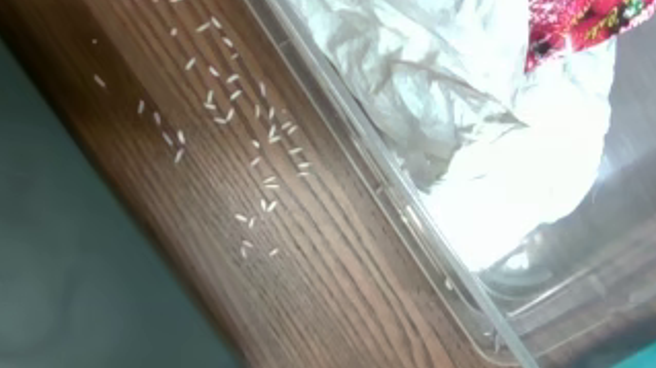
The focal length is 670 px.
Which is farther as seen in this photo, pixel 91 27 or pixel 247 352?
pixel 247 352

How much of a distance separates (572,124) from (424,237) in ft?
0.28

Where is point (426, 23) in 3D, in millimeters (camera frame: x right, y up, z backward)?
(36, 60, -262)

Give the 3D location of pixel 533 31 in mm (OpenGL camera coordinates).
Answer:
(81, 61, -282)

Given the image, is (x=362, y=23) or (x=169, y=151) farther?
(x=169, y=151)

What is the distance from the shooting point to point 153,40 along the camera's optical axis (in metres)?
0.32

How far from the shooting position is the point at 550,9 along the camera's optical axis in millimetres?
281

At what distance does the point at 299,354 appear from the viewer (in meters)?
0.35

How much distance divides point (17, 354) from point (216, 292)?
110 millimetres

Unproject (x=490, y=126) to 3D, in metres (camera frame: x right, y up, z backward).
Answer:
(0.053, 0.019, -0.231)

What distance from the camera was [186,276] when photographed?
0.34m

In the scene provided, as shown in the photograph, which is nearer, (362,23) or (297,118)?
(362,23)

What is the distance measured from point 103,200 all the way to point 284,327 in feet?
0.37

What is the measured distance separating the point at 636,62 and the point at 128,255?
0.27 metres

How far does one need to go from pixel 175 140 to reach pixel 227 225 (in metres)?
0.05

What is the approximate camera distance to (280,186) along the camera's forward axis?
334 millimetres

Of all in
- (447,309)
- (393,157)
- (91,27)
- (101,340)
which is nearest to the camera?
(393,157)

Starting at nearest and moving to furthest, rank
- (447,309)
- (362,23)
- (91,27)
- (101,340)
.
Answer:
(362,23), (91,27), (101,340), (447,309)

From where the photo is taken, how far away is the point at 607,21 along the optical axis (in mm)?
291

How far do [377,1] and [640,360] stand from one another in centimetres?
24.3

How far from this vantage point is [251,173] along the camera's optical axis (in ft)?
1.09

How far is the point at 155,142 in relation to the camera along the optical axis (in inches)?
12.71

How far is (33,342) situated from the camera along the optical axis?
0.33m
